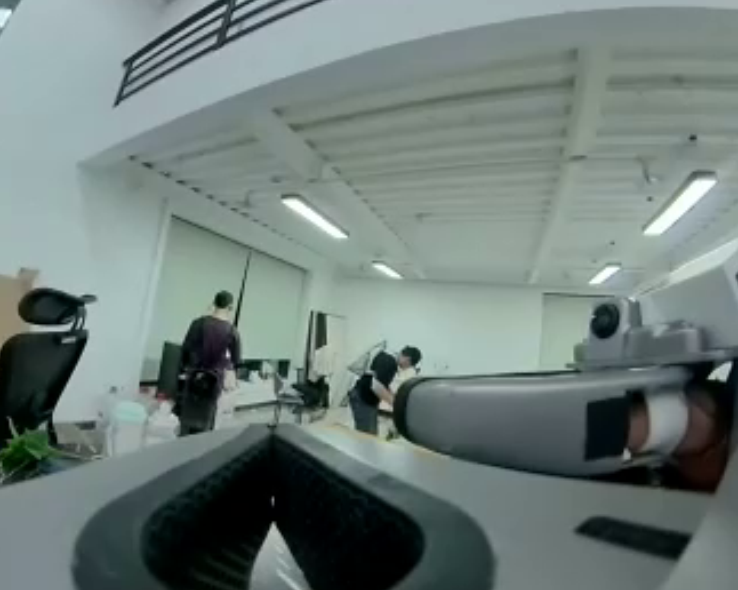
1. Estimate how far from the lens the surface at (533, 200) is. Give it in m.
3.30 meters.
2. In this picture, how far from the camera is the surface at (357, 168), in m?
3.00 meters.
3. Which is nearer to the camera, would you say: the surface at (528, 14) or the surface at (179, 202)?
The surface at (528, 14).
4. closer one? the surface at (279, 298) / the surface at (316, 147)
The surface at (316, 147).
